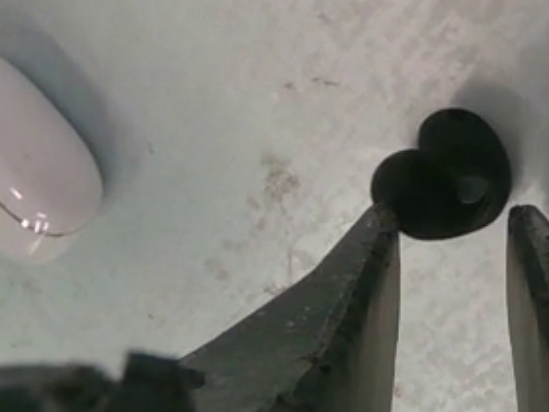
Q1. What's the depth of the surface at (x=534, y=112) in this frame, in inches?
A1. 5.5 in

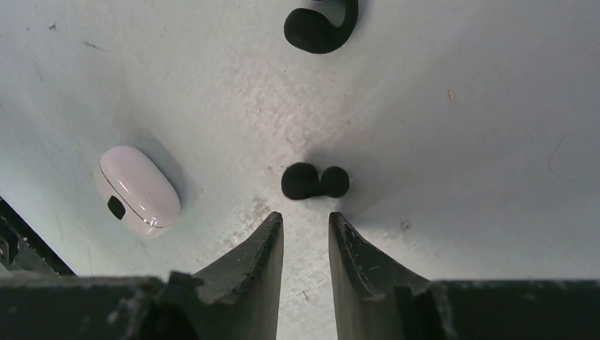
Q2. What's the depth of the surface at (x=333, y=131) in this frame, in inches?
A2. 5.2 in

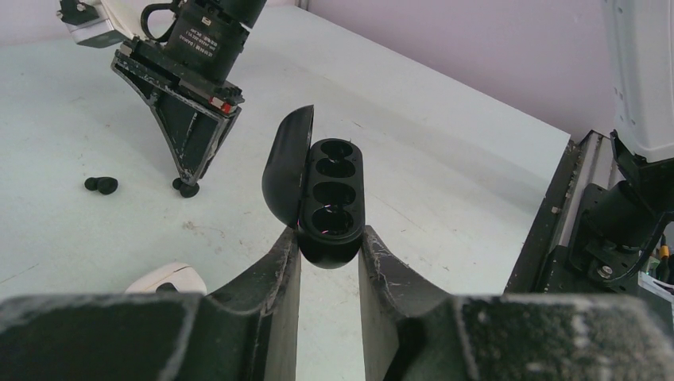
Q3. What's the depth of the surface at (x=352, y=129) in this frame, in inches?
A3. 19.4 in

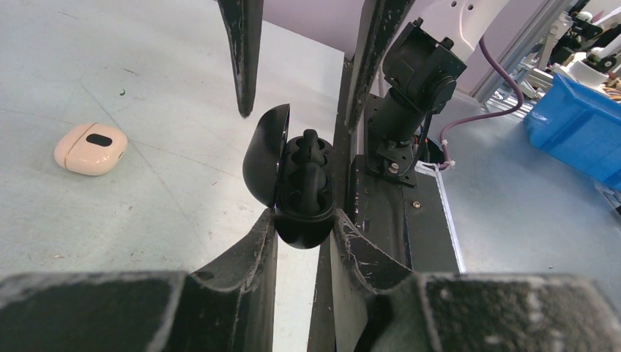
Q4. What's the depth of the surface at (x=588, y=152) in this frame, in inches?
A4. 23.2 in

